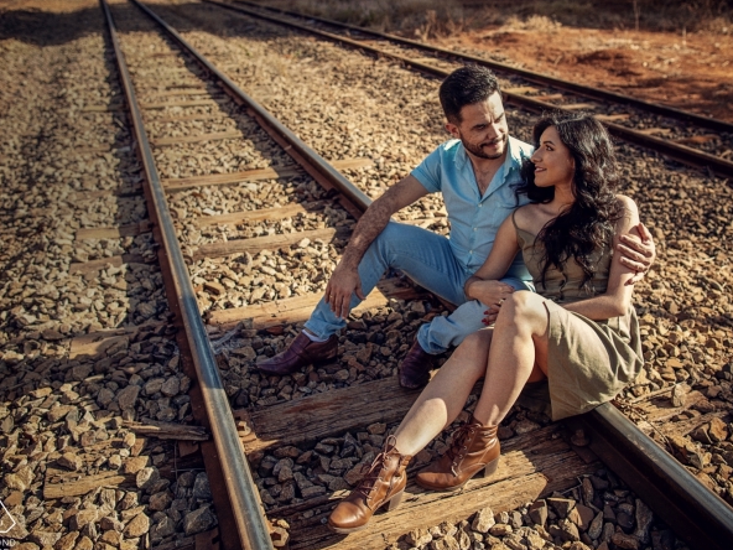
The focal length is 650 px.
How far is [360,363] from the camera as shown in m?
3.30

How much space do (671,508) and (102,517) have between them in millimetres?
2080

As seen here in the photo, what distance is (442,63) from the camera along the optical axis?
1058 cm

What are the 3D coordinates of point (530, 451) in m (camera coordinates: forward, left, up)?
(2.66, -0.68, -0.73)

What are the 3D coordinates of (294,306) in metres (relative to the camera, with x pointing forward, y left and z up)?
(3.86, 0.43, -0.19)

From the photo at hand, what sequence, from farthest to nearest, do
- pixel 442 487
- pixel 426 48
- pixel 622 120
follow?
1. pixel 426 48
2. pixel 622 120
3. pixel 442 487

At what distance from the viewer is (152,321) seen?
3778 millimetres

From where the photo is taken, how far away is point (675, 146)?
603 centimetres

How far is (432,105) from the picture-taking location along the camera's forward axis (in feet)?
26.9

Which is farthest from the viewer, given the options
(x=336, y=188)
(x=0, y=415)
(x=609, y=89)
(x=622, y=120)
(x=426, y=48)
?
(x=426, y=48)

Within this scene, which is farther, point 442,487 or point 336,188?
point 336,188

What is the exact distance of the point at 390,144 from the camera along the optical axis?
22.1 feet

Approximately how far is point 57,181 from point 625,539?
570cm

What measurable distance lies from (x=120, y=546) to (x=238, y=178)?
3.98 metres

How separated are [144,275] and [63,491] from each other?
1925 mm

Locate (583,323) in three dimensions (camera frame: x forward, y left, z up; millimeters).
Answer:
(2502, -849, -191)

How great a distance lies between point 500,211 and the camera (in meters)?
3.01

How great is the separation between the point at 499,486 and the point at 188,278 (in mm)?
2291

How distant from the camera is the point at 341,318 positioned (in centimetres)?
324

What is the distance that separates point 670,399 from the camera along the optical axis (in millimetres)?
2914

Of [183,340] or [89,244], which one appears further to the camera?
[89,244]

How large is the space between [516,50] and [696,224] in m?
8.58
